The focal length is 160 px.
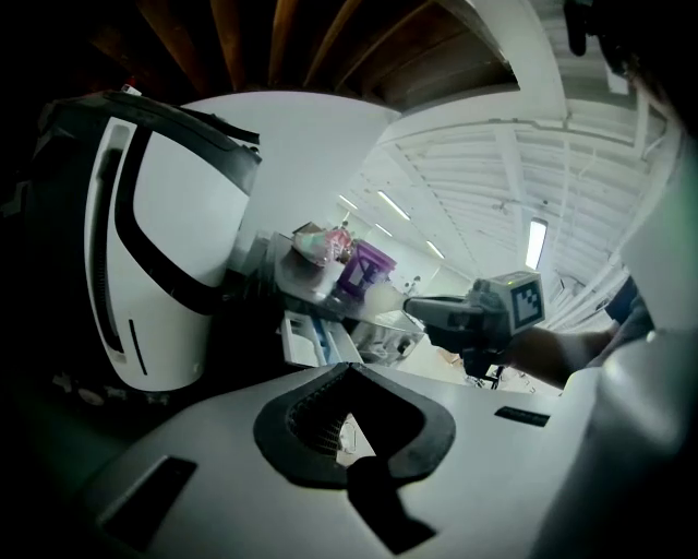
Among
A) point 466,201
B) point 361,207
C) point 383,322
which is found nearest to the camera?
point 383,322

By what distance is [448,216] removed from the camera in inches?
117.51

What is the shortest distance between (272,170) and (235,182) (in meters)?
1.192

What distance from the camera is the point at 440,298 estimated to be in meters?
0.250

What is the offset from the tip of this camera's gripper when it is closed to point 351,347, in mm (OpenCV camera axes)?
(2, 96, 246)

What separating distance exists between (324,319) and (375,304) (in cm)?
17.3

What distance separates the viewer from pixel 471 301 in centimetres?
20.9

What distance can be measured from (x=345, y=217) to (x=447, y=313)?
5421 millimetres

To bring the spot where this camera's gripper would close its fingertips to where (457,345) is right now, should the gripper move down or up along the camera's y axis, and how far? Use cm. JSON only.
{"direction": "down", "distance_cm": 4.5}

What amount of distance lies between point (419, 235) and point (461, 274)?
1.972m

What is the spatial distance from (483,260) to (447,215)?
5.786ft

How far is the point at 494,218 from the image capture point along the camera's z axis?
1991mm

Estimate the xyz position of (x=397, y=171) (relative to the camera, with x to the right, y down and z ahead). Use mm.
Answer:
(921, -2003, 2630)

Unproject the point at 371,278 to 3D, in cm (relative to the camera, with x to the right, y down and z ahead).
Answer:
(7.8, -0.7, 53.0)

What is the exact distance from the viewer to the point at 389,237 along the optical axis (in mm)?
5433

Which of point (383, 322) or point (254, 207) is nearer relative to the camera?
point (383, 322)

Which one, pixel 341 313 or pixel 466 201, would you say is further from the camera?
pixel 466 201

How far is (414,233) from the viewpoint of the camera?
481.0 cm

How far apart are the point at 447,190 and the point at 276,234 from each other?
286.8 centimetres

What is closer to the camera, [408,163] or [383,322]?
[383,322]

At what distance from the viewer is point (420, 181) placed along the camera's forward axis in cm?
248.1

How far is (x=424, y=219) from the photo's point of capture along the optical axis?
3824 mm

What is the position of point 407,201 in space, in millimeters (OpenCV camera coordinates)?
(1417, -1883, 3541)

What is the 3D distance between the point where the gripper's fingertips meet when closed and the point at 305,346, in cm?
19.7

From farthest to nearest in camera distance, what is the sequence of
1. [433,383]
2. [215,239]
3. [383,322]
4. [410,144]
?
[410,144]
[383,322]
[215,239]
[433,383]

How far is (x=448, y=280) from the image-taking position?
197.56 inches

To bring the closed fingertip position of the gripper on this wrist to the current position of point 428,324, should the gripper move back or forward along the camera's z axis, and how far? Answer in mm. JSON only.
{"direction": "forward", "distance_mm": 121}
